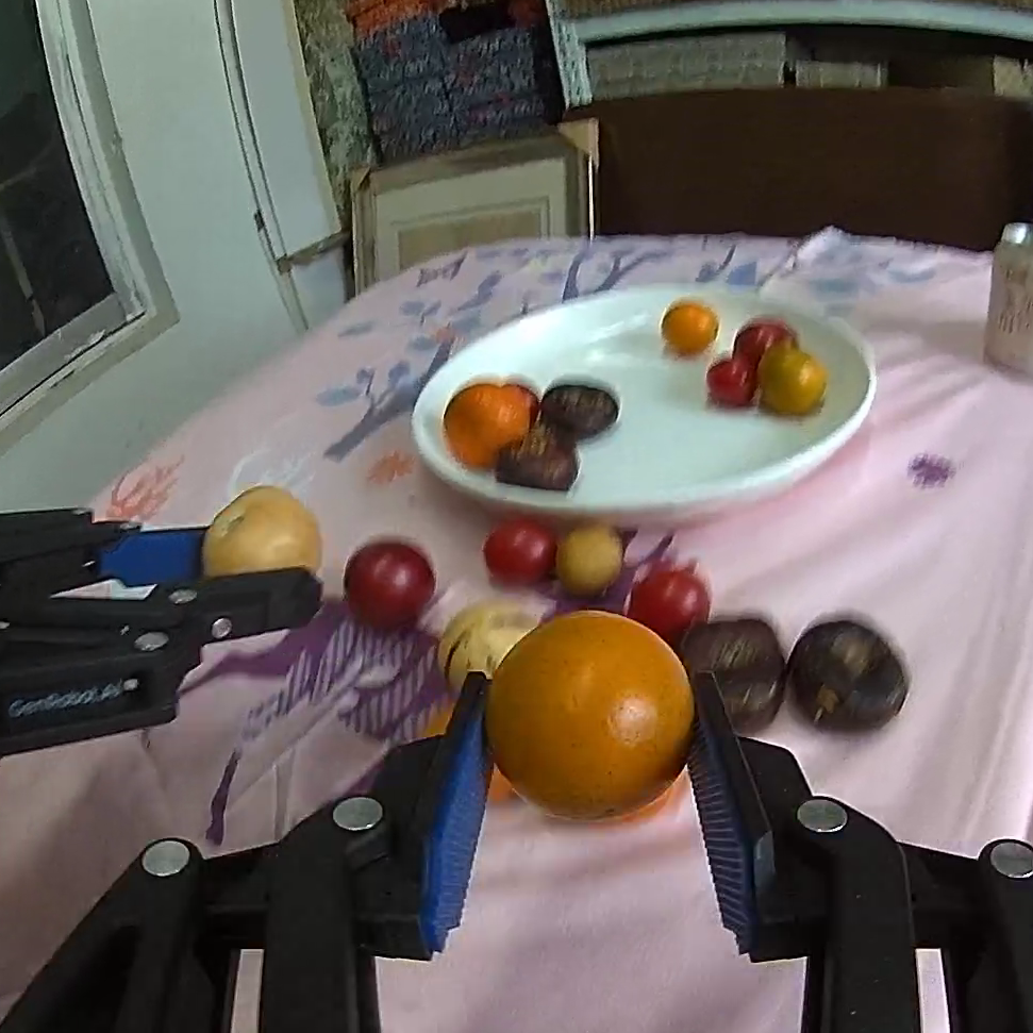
In the real world, how wide is the small orange at x=590, y=705? Give it in cm. -> 4
Given the plate at x=673, y=461 and the small orange at x=590, y=705, return the one farther from the camera. -> plate
how far apart the small orange at x=590, y=705 and the plate at x=673, y=461
Give it in cm. -> 24
